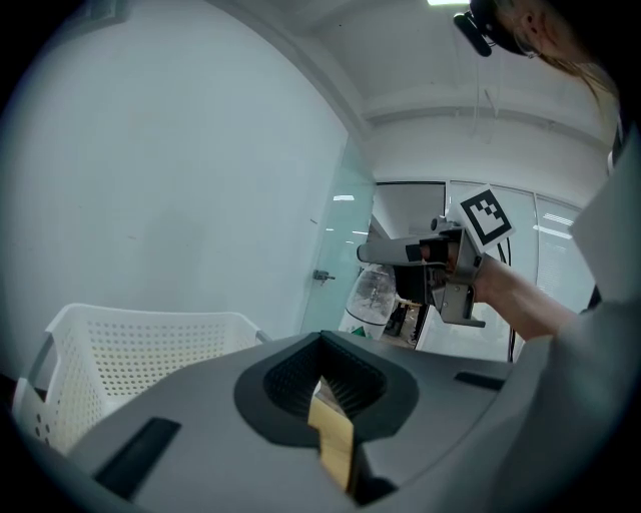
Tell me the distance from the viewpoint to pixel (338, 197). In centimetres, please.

122.3

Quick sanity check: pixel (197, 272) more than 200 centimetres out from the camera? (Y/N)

N

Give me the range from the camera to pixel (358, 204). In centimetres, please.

150.6

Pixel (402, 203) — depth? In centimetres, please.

232.0

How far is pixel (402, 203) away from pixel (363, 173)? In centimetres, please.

124.0

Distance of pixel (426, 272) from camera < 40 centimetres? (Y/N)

Y

